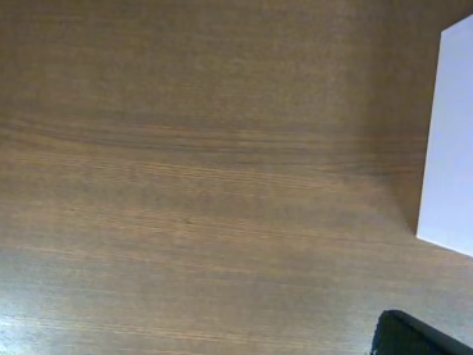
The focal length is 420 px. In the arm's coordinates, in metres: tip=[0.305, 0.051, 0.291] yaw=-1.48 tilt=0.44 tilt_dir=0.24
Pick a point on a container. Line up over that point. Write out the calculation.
Container: pixel (468, 136)
Going straight down, the gripper lands at: (202, 216)
Offset right in the image ≈ 0.205 m
Offset up in the image ≈ 0.071 m
Image right, in the arm's axes = (cos(yaw), sin(yaw)) = (cos(-1.48), sin(-1.48)) = (0.091, -0.996)
Image up, in the arm's axes = (-sin(yaw), cos(yaw)) = (0.996, 0.091)
Move = offset right × image right + offset up × image up = 0.205 × (0.091, -0.996) + 0.071 × (0.996, 0.091) = (0.089, -0.198) m
Target = tip + move = (0.305, 0.051) + (0.089, -0.198) = (0.394, -0.147) m
Length of the move = √(0.089² + (-0.198)²) = 0.217 m
Lined up before moving (within 0.02 m)? 0.217 ≥ 0.02, so no
